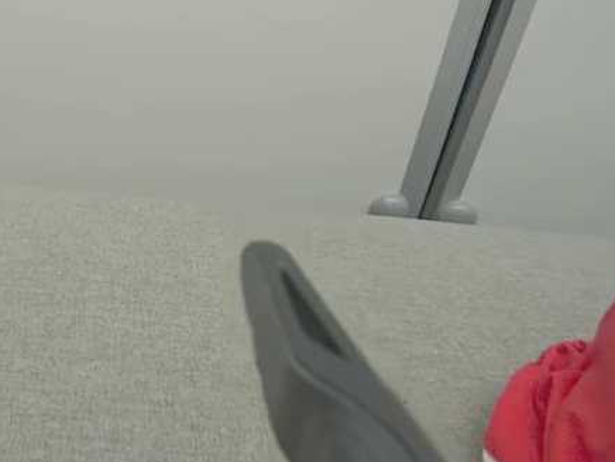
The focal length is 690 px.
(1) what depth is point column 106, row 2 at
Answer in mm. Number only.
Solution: 602
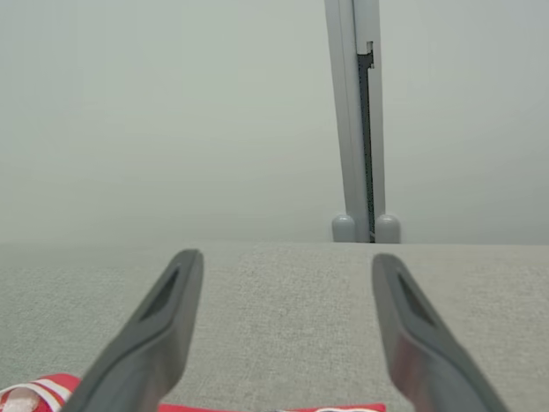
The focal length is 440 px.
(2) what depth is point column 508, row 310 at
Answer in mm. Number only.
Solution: 289
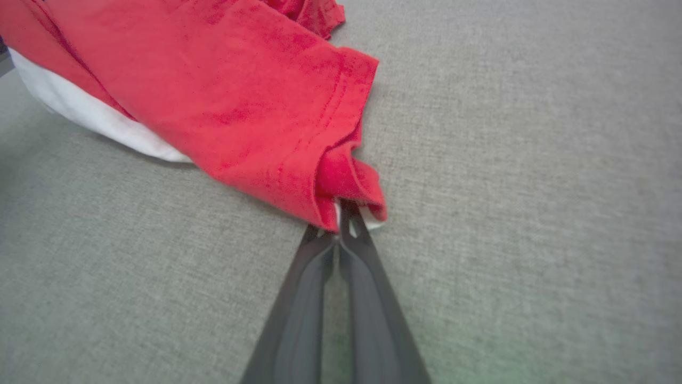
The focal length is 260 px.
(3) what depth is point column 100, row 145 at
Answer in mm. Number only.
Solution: 161
